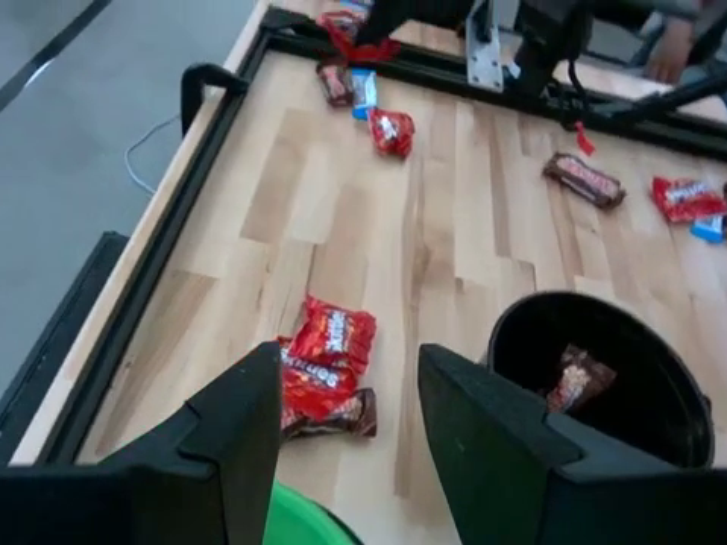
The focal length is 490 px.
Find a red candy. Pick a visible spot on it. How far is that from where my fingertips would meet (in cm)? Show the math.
Where the fingertips would meet: at (353, 364), depth ≈ 11.0 cm
Red candy: at (689, 202), depth ≈ 60.5 cm
Forward = object depth - fingertip depth = 60.5 - 11.0 = 49.5 cm
Right of the fingertips ≈ 46.5 cm
Down from the fingertips ≈ -11.3 cm
Straight-line distance = √(forward² + right² + down²) = √(49.5² + 46.5² + (-11.3)²) = 68.8 cm
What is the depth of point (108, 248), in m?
0.843
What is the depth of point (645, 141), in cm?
69.1
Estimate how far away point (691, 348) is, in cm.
48.7
